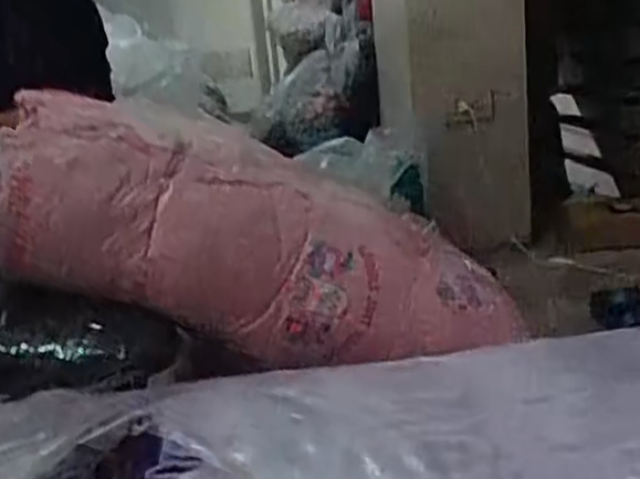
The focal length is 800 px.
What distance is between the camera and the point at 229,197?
1.023 m

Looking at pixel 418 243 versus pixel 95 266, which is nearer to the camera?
pixel 95 266

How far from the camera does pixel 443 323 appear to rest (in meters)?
1.105

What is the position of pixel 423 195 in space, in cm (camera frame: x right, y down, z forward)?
(21.7, -9.1, 165.7)

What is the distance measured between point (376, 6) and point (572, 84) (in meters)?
0.529

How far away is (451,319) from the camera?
1.114m

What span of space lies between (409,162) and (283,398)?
87.0cm

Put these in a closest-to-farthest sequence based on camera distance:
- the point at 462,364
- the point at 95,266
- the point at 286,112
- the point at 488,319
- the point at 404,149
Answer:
the point at 462,364 < the point at 95,266 < the point at 488,319 < the point at 404,149 < the point at 286,112

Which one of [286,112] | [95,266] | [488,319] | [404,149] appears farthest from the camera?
[286,112]

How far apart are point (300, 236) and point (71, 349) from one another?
0.313 meters

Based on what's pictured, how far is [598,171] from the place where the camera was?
229.2 centimetres

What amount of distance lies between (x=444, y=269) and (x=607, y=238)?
3.091 ft

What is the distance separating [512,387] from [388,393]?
124 millimetres

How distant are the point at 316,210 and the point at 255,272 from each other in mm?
114

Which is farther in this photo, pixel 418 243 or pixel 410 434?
pixel 418 243

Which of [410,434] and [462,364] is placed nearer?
[410,434]

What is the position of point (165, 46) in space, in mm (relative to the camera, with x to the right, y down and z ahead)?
(-439, -548, 2281)

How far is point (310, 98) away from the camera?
2323 mm

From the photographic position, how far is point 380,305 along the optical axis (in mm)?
1073

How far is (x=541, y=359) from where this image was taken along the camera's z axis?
0.850 m

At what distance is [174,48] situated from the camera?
2267 mm

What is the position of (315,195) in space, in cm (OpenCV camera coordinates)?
(-0.6, -5.9, 107.8)

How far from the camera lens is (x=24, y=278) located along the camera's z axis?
40.50 inches
